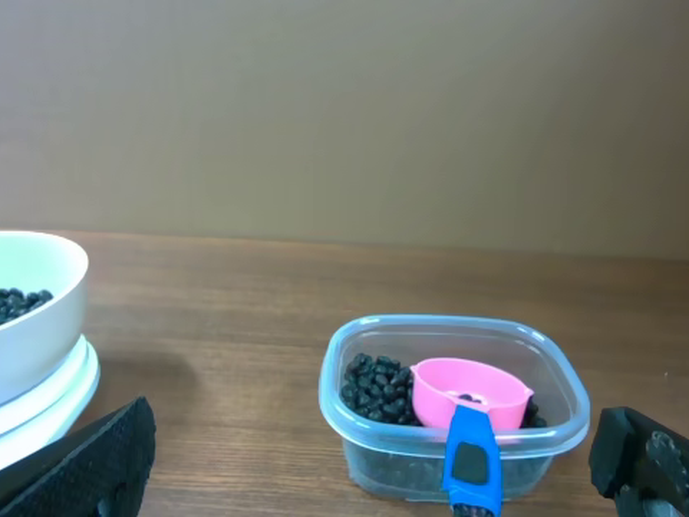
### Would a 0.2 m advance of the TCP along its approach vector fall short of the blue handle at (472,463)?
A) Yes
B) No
B

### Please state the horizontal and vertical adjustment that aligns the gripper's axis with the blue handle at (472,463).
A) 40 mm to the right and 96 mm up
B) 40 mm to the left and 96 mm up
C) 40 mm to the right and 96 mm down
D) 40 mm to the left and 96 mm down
C

